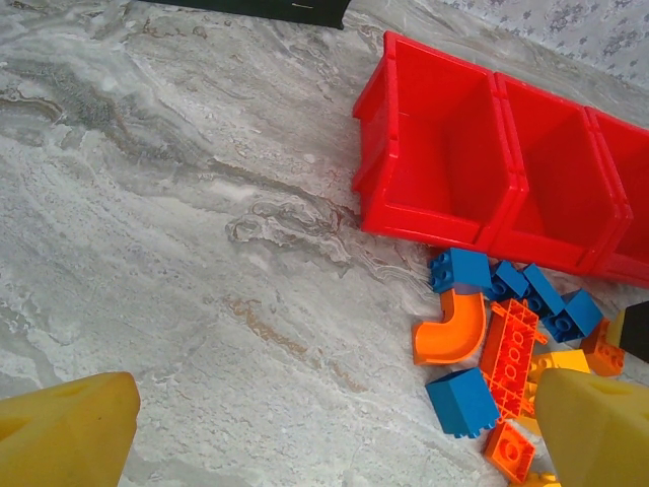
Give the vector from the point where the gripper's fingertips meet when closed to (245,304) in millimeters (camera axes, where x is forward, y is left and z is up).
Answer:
(198, 62, -9)

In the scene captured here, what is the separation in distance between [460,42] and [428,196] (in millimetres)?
279

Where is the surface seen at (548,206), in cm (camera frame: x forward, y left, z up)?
(43.6, -24.2, 4.2)

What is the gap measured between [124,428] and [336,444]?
21.4 cm

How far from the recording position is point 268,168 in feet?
1.135

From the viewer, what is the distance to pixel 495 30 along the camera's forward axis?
1.922 feet

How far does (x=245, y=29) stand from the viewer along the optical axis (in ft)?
1.332

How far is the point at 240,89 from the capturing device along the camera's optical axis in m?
0.372

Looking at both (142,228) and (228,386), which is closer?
(228,386)

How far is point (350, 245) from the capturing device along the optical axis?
0.343 meters

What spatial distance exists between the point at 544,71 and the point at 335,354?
545 millimetres

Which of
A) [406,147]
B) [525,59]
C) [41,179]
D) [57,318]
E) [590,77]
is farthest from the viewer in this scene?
[590,77]

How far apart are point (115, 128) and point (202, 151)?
68mm

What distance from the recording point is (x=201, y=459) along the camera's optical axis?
0.242 meters

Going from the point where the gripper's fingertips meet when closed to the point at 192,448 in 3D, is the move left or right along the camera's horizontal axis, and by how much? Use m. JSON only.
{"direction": "left", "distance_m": 0.086}

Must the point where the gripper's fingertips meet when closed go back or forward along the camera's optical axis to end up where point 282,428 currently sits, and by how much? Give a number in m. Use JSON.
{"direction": "forward", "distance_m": 0.173}

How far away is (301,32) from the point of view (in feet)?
1.422

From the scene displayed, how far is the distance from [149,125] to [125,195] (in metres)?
0.068

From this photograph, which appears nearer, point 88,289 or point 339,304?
point 88,289

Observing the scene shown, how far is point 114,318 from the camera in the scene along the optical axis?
257 mm

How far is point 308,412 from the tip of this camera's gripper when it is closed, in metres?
0.201

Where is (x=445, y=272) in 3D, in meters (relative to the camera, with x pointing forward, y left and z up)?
(0.338, -0.099, -0.024)

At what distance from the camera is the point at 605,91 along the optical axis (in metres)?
0.629

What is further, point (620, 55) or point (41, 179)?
point (620, 55)

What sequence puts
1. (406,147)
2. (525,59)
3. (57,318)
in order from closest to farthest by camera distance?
(57,318), (406,147), (525,59)

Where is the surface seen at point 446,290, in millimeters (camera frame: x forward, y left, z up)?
(346, -102, -40)

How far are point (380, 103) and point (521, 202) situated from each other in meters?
0.150
